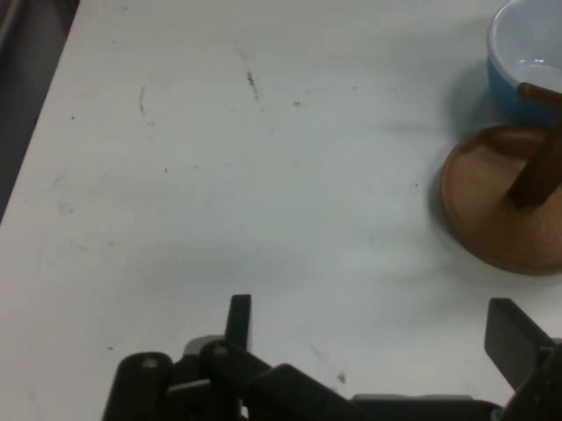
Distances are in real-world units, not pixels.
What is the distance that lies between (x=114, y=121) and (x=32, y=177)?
0.318 ft

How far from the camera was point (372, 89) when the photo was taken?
557 millimetres

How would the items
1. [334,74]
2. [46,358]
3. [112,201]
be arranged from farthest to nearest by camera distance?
[334,74]
[112,201]
[46,358]

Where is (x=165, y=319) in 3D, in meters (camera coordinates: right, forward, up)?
(-0.097, 0.444, -0.092)

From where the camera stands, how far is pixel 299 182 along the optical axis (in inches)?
19.86

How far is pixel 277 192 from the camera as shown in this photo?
1.641 feet

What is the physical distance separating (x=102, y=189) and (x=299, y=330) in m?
0.234

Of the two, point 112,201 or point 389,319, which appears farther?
point 112,201

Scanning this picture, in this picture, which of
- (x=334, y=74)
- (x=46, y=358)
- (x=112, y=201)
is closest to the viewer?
(x=46, y=358)

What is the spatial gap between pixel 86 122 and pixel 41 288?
182 millimetres

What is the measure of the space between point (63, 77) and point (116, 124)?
0.094 metres

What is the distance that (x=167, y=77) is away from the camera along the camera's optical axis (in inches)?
22.73

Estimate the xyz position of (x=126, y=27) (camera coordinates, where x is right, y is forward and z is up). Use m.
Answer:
(-0.180, 0.619, 0.211)

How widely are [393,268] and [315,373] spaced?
0.112 metres

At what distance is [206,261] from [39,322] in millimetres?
146

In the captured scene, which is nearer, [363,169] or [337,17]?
[363,169]

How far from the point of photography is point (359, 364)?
0.420 m

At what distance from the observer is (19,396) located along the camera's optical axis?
16.46 inches

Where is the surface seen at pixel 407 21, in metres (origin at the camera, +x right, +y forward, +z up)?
(0.141, 0.603, 0.213)

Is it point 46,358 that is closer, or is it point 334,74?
point 46,358

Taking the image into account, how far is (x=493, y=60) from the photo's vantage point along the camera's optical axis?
483mm

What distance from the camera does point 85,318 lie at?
17.61 inches

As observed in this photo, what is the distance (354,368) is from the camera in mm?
418
